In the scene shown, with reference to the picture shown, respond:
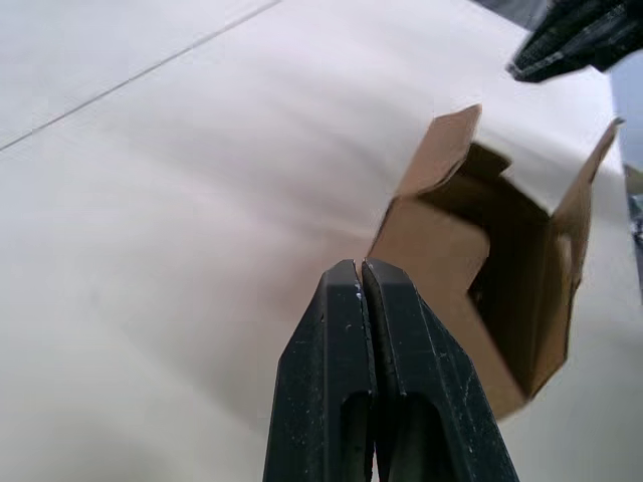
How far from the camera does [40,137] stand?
205 mm

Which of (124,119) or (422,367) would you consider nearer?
(422,367)

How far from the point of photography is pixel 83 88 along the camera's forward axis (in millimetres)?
235

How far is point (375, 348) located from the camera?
0.07 m

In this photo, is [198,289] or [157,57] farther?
[157,57]

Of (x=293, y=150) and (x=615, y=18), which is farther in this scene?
(x=293, y=150)

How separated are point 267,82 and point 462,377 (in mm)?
274

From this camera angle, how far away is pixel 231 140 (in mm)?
243

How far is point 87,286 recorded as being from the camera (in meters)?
0.16

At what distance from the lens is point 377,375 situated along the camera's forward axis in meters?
0.06

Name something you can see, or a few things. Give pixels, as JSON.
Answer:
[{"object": "box", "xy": [480, 263]}]

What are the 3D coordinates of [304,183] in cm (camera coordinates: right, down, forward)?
(-1.0, -3.4, 23.8)

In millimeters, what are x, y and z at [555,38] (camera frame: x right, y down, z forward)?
(98, -85, 164)

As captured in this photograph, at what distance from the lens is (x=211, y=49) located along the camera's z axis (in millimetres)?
298

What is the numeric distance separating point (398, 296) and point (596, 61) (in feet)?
0.53

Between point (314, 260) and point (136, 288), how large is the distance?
0.09 metres

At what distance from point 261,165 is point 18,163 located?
0.12m

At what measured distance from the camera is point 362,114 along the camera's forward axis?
0.29m
